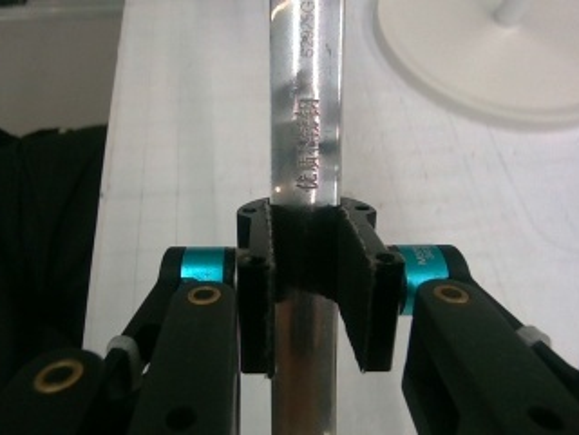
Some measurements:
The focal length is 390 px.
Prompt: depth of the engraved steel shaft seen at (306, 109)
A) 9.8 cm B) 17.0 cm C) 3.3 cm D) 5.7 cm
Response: A)

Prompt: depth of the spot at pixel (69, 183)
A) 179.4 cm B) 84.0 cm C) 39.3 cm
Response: C)

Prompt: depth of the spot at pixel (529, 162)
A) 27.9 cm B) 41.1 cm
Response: A)

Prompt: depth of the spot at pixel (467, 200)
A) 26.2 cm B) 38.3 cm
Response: A)

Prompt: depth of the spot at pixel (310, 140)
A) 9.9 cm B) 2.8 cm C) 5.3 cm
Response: A)

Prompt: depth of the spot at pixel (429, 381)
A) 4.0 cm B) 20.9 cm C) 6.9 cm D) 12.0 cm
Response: C)

